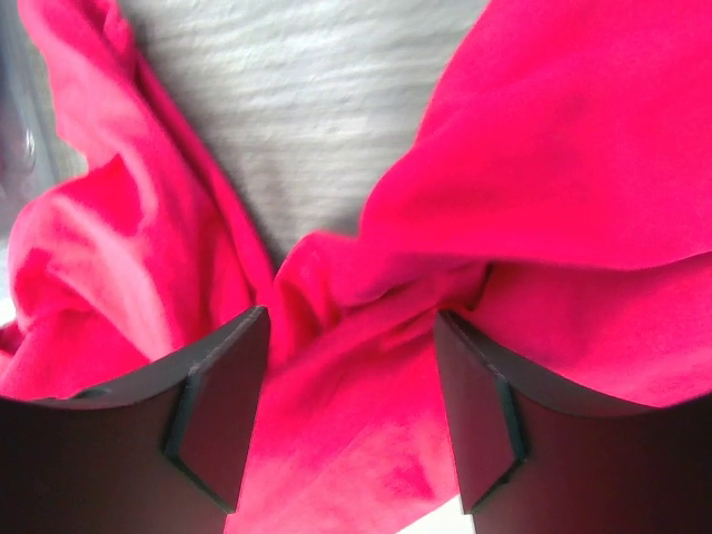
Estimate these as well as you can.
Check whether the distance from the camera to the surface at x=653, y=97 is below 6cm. no
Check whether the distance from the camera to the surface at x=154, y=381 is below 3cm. no
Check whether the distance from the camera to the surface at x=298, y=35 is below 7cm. no
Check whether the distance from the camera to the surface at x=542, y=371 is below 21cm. yes
